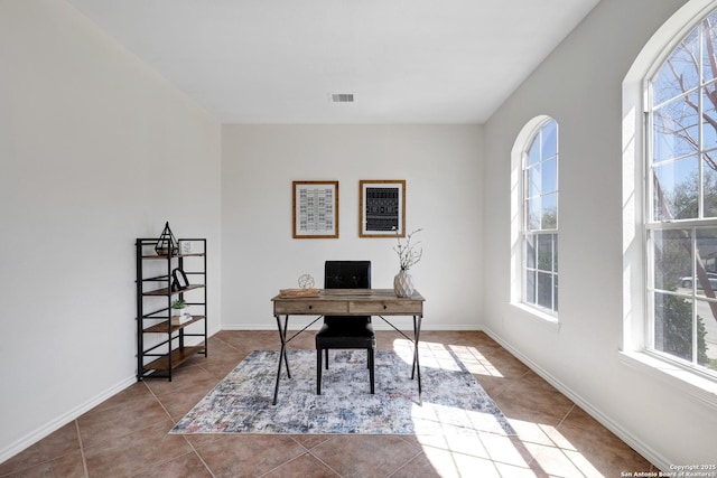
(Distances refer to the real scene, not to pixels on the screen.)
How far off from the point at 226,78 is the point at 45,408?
300cm

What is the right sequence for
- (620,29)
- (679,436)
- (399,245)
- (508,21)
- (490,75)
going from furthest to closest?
(399,245), (490,75), (508,21), (620,29), (679,436)

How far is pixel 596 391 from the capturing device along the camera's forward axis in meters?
2.22

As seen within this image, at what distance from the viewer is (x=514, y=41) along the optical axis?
8.52ft

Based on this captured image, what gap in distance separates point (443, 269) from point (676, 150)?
2856mm

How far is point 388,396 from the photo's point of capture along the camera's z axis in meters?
2.52

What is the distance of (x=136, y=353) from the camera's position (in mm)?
2848

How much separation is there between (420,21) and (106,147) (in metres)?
2.59

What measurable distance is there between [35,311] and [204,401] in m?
1.24

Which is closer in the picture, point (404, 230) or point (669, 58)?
point (669, 58)

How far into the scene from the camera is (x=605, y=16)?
2.12 metres

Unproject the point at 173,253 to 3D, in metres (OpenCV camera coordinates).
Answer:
(-1.71, 0.13, 2.98)

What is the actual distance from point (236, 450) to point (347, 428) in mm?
678

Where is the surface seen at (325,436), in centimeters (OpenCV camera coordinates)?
(-21, 124, 203)

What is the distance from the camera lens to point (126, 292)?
2730 mm

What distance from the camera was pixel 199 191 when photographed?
392cm

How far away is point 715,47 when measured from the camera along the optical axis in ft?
5.33

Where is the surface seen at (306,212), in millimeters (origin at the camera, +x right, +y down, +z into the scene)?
(-718, -370, 4453)

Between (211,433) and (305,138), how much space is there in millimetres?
3570

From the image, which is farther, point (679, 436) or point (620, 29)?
point (620, 29)

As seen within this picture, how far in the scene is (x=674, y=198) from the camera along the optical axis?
5.96 ft

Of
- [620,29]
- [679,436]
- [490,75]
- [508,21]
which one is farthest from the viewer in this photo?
[490,75]
